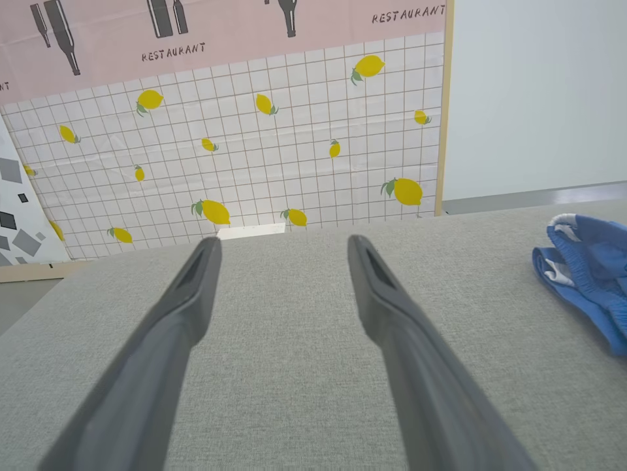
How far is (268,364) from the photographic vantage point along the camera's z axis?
0.261 meters

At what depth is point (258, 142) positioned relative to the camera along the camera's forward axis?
2.901 feet

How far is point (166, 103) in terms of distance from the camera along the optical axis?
81.5 centimetres

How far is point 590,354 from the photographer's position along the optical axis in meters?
0.250

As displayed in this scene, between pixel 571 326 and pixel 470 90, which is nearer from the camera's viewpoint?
pixel 571 326

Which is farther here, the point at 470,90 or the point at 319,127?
the point at 470,90

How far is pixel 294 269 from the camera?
0.377 meters

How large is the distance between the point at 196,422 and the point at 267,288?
15.1 centimetres

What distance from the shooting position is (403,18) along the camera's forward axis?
0.770m

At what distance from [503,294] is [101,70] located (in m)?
0.995

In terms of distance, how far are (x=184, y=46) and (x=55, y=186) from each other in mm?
618

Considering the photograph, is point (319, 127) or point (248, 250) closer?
point (248, 250)

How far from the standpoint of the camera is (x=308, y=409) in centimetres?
22.7

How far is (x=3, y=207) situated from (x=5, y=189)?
7.6 cm

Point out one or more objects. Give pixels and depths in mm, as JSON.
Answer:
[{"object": "garment", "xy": [618, 288], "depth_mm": 273}]

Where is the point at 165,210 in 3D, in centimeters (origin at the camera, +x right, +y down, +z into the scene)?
(-47.5, -8.0, 96.9)

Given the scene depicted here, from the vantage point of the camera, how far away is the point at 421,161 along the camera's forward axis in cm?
93.8

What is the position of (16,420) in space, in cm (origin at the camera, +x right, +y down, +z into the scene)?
(-24.3, 15.4, 22.7)
